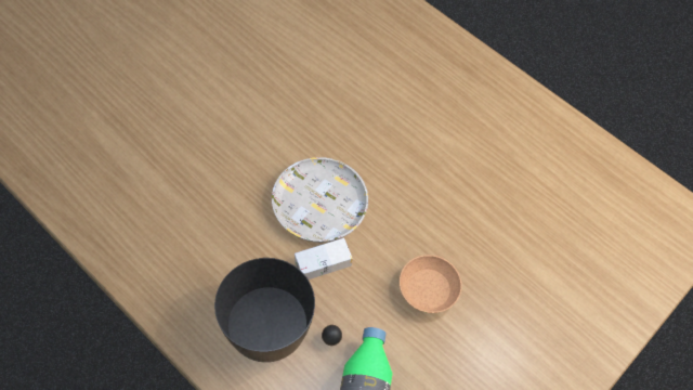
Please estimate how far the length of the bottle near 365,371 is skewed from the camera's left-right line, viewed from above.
80 deg
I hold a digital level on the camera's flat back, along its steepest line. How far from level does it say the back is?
30 deg
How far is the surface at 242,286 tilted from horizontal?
80 deg
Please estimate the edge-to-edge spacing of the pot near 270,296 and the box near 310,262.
1.9 cm
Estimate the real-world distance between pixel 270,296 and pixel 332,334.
11.0 cm
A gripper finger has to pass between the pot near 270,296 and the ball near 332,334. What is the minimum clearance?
1.9 cm
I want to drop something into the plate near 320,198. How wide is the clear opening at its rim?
13.6 cm
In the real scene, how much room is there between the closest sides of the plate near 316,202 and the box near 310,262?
0.6 cm
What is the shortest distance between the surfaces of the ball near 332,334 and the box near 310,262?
7.8 cm
